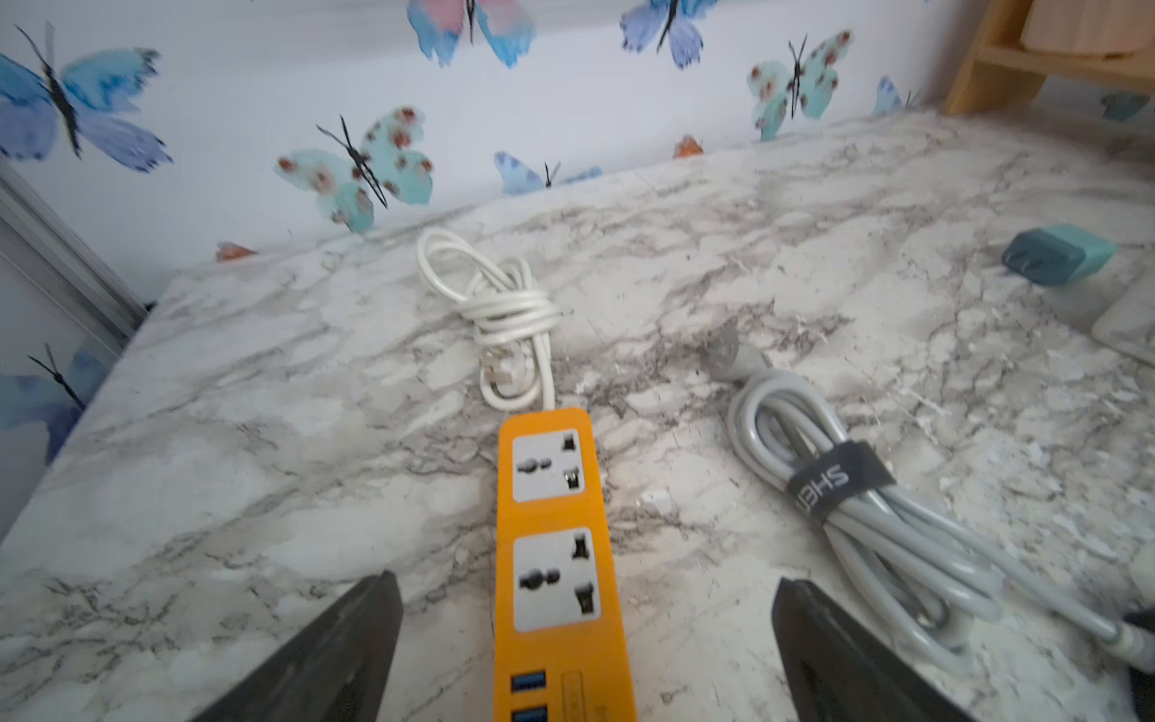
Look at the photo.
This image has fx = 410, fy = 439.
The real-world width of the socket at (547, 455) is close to 0.03 metres.
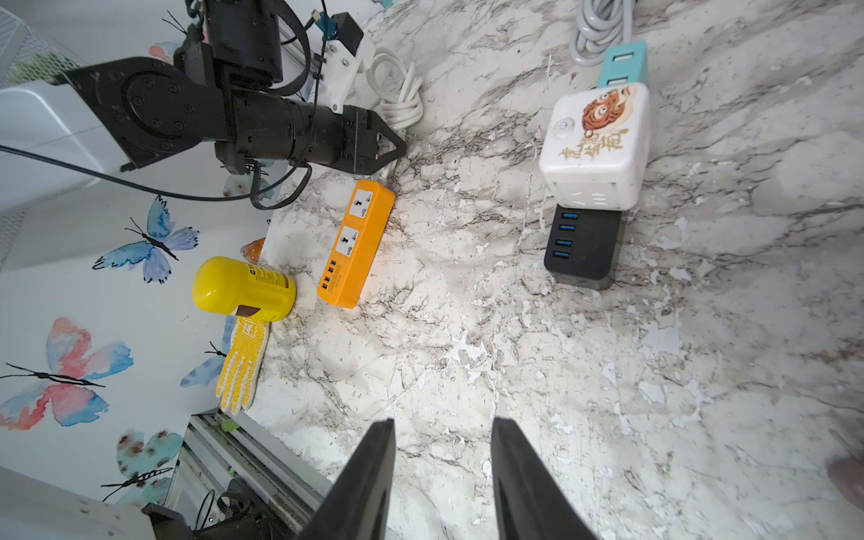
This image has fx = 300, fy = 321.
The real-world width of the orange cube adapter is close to 0.05 metres.
